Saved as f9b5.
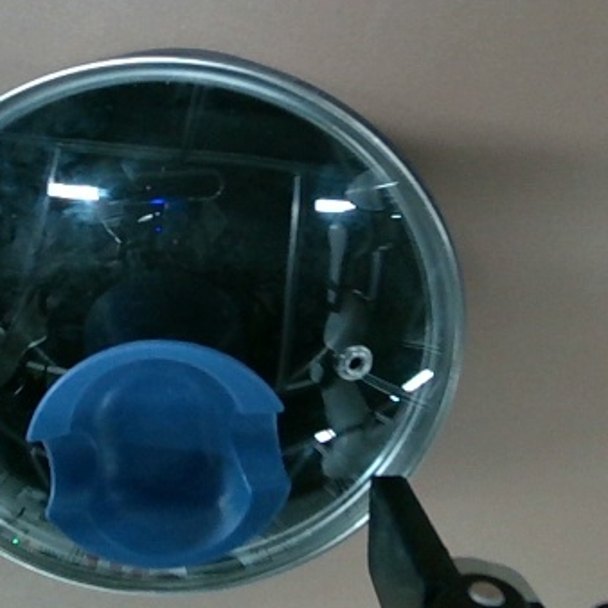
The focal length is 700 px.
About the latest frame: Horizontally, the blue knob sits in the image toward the left.
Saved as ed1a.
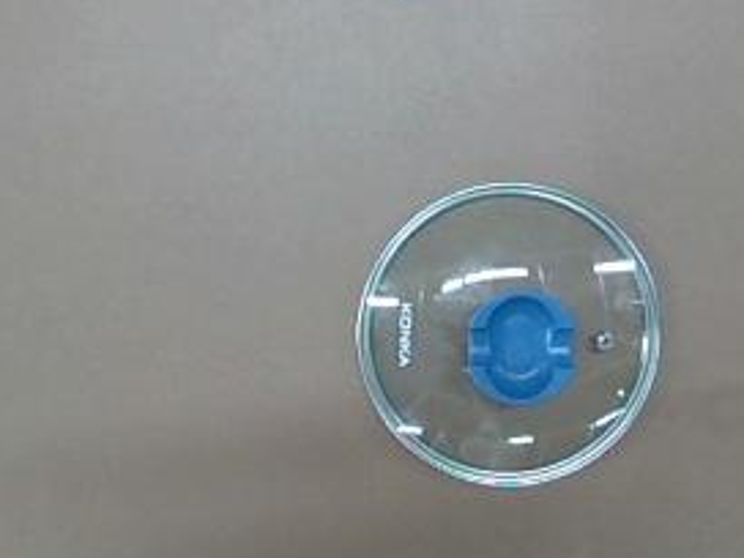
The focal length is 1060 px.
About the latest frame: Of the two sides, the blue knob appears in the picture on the right.
